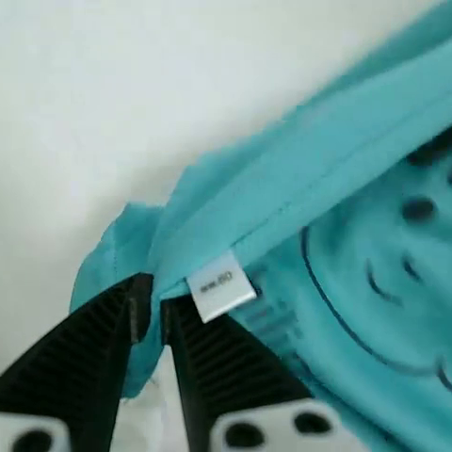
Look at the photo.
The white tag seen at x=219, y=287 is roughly 1.5 centimetres across.
